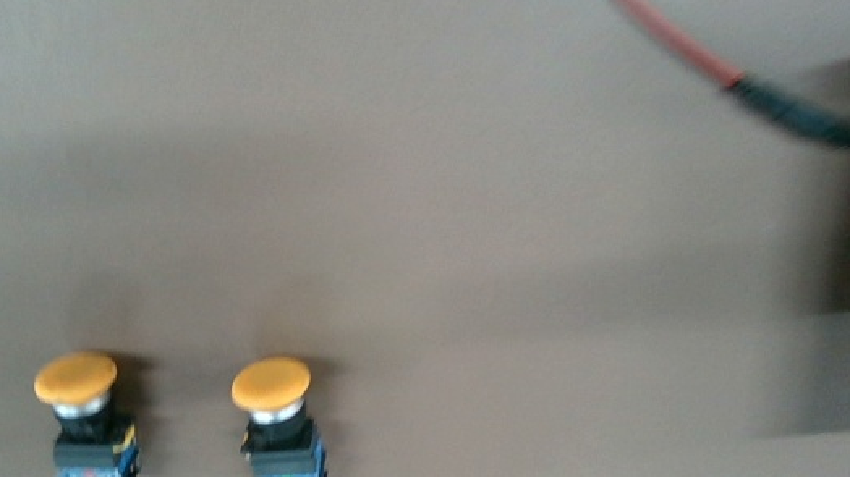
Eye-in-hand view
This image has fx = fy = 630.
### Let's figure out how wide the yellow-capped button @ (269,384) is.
That'd be about 1.5 inches.

